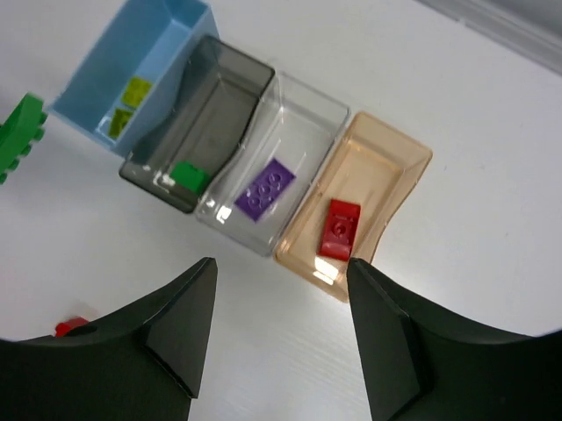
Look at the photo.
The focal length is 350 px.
Query: Camera directions only: what left/right, up/down and forward/back move takes the blue bin at (x=149, y=41) to the short dark green lego at (x=188, y=175)?
a) right 5.4 cm, up 15.3 cm and back 3.4 cm b) left 5.4 cm, down 15.3 cm and back 3.4 cm c) left 5.4 cm, up 15.3 cm and back 3.4 cm d) right 5.4 cm, down 15.3 cm and back 3.4 cm
Result: d
Query: Direction check: does moving the blue bin at (x=149, y=41) to the purple brick at (x=260, y=195) mean going left or right in the image?
a) right b) left
Result: a
Query: In the photo, compared with the blue bin at (x=149, y=41), is the purple brick at (x=260, y=195) down or up?
a) up b) down
Result: b
Query: Does the purple brick at (x=260, y=195) come in narrower than 1.2 cm?
a) No b) Yes
Result: a
